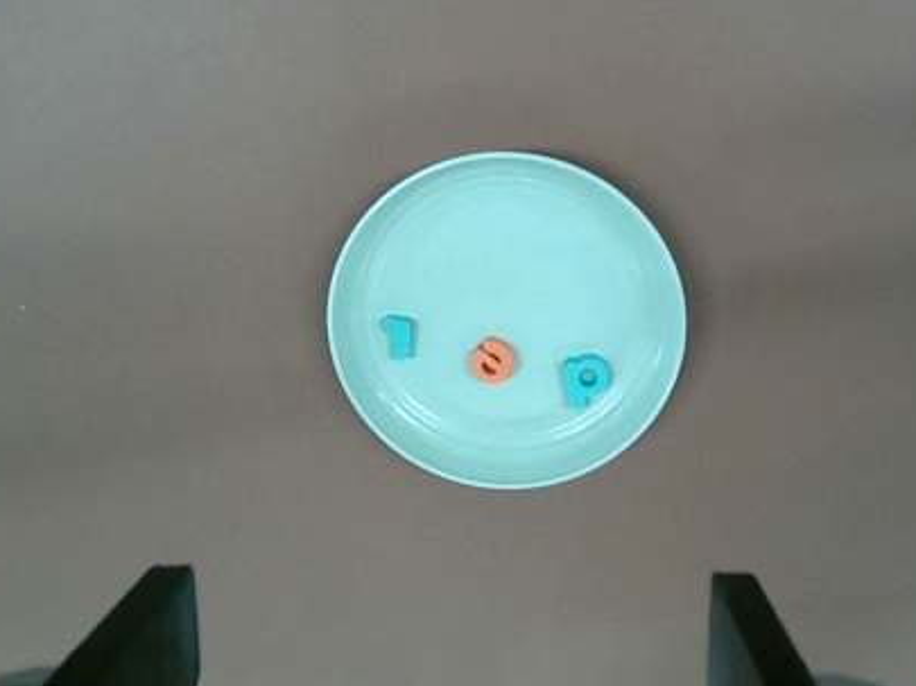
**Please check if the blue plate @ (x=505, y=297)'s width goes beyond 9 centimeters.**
Yes.

